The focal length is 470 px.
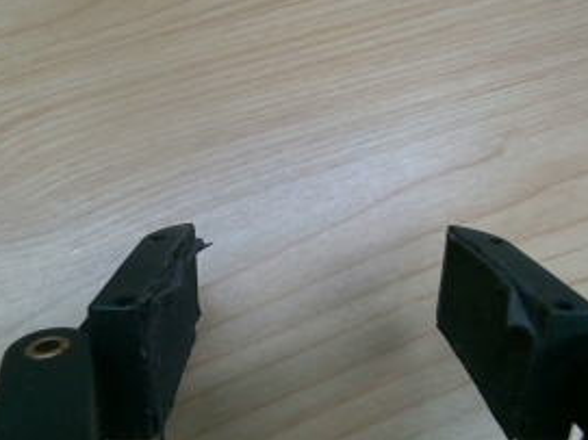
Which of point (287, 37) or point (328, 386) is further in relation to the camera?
point (287, 37)

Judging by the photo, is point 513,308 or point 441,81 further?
point 441,81

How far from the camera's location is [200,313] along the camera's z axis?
0.11 metres

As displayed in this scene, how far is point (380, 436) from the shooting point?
0.346 feet

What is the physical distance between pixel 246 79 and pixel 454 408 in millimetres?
105

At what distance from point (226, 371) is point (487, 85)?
0.385ft

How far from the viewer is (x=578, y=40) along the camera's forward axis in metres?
0.17

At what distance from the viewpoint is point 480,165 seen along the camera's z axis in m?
0.14

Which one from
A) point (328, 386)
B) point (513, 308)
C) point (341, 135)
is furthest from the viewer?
point (341, 135)

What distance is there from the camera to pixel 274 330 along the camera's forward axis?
0.368 ft

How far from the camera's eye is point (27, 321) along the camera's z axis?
0.10 m

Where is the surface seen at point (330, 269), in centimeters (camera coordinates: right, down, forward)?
(0.9, 1.3, 12.0)

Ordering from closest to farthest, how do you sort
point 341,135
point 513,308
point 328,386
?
1. point 513,308
2. point 328,386
3. point 341,135

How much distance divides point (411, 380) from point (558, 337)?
54 millimetres

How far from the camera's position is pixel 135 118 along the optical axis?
0.429ft

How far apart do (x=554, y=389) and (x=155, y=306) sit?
57mm

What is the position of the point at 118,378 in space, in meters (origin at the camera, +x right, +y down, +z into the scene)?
(-0.025, 0.022, 0.064)

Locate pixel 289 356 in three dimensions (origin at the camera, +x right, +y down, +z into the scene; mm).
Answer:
(-1, 32, 110)

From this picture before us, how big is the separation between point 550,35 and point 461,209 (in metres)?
0.08

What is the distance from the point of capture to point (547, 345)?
64 mm

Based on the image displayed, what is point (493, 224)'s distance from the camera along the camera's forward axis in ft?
0.43

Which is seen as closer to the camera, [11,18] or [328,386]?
[328,386]

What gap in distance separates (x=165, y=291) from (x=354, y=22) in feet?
0.39
